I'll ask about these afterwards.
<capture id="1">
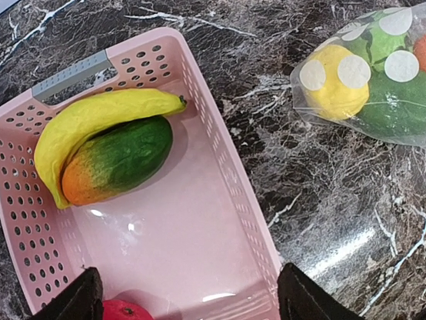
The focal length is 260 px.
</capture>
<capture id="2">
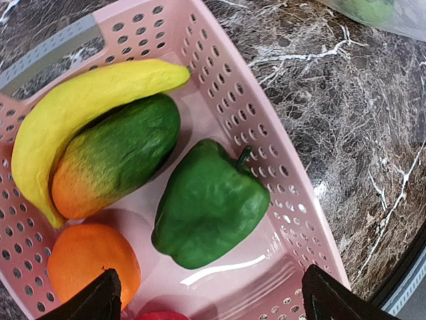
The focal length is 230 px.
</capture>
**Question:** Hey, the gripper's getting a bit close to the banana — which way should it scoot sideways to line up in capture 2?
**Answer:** Left.

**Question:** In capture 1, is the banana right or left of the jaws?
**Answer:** Left.

